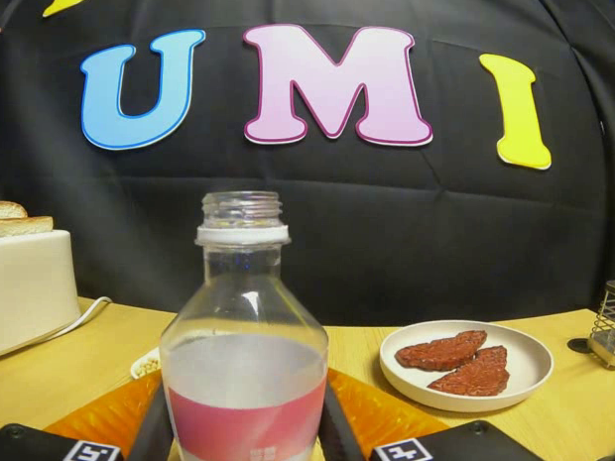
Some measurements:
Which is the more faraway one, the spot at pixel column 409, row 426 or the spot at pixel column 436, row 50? the spot at pixel column 436, row 50
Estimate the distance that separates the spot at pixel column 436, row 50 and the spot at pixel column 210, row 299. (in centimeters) 70.2 cm
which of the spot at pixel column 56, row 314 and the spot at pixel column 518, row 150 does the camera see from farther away the spot at pixel column 518, row 150
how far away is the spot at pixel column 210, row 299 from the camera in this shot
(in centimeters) 10.4 cm
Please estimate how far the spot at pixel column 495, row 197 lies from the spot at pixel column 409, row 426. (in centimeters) 58.4 cm
